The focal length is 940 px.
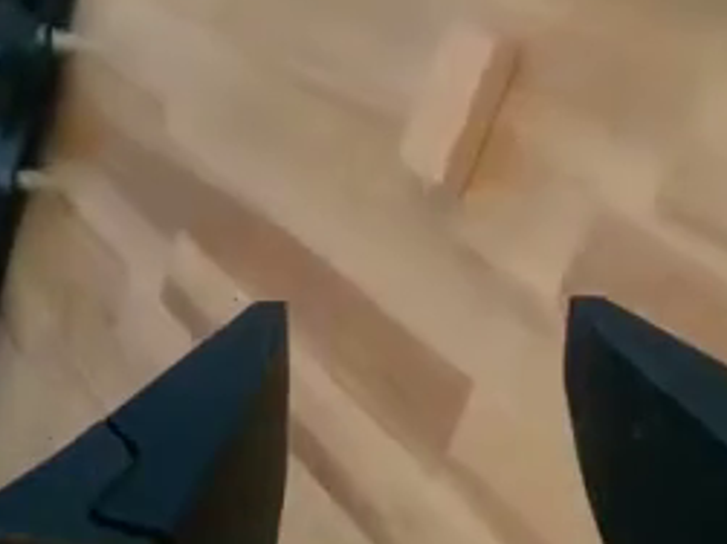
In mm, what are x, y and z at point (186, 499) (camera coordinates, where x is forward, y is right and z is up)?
(65, -12, -15)

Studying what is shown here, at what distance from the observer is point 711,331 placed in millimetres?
290

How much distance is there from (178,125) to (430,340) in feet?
0.778

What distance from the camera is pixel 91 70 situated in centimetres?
63.6

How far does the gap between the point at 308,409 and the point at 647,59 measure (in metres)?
0.221

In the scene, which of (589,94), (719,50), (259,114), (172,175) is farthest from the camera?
(172,175)

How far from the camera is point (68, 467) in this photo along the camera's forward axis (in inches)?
2.70

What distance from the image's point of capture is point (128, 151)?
58.7cm

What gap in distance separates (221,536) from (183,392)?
0.043 feet

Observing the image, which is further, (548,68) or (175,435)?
(548,68)

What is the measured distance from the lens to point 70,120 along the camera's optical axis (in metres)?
0.661

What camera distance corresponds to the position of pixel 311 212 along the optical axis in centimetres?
44.3

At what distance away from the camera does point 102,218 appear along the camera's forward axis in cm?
61.0

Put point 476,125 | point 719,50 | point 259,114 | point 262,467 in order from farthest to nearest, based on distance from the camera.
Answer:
1. point 259,114
2. point 476,125
3. point 719,50
4. point 262,467

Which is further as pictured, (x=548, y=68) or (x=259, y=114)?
(x=259, y=114)

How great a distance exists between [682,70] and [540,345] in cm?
10.6

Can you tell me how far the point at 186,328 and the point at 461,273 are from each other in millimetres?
207

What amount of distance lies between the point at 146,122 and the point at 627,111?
13.51 inches

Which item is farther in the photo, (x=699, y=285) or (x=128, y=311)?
(x=128, y=311)

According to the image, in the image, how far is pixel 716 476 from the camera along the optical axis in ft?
0.238

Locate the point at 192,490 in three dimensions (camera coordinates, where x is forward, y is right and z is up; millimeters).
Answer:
(67, -12, -15)

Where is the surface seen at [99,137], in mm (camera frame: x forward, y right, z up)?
(621, -177, 91)

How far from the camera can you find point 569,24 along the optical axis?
1.093 ft
